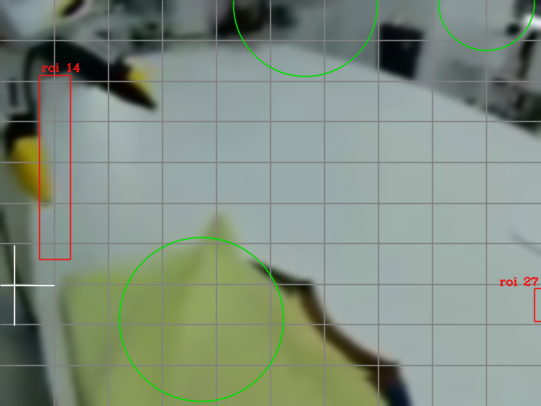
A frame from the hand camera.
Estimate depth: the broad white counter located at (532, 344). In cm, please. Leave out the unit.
29.6
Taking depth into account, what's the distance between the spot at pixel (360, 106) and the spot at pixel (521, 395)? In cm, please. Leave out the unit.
81.3
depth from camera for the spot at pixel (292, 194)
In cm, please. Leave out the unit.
53.1
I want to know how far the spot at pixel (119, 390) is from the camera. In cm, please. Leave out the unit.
26.7
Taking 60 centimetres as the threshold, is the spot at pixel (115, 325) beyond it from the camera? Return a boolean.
false
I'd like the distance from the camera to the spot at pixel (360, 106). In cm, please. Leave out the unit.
95.0
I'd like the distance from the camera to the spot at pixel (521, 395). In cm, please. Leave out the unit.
24.6
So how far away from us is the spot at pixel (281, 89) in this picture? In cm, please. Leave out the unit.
105.3
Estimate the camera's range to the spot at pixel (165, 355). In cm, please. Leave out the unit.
29.8
